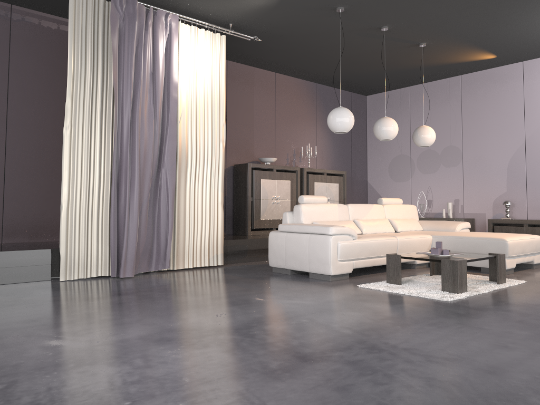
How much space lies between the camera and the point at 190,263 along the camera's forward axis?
17.5 ft

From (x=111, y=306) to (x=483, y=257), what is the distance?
3.20m

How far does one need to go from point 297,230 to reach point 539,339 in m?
2.61

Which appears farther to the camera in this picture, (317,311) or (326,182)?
(326,182)

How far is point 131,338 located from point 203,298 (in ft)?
3.72

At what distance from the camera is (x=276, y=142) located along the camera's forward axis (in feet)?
25.8

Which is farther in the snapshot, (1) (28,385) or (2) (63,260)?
(2) (63,260)

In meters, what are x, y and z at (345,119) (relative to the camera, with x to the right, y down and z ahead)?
(0.83, -0.66, 5.14)

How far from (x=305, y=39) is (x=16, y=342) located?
512cm

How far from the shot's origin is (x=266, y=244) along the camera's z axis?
20.7 ft

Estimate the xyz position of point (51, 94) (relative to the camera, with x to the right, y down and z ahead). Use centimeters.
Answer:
(-259, -101, 555)

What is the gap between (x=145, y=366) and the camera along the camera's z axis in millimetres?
2064

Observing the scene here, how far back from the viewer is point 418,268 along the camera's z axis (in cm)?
552

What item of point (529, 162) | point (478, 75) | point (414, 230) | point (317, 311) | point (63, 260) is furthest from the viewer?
point (478, 75)

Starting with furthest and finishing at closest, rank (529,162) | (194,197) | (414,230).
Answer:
(529,162), (414,230), (194,197)

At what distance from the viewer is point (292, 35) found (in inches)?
244

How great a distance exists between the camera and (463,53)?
6897mm

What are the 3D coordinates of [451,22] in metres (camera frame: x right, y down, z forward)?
(2.24, -1.93, 5.75)

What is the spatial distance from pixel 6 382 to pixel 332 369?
134 centimetres

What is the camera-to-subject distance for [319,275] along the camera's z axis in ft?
15.2

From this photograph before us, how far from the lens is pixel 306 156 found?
27.3ft

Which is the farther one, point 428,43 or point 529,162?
point 529,162

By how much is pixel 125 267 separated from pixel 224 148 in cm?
188
